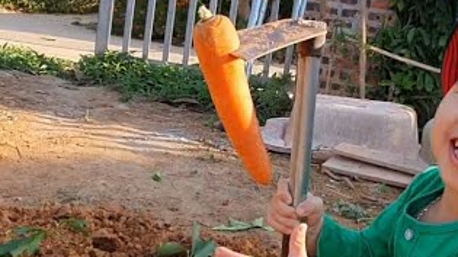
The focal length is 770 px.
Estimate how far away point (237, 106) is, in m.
1.423
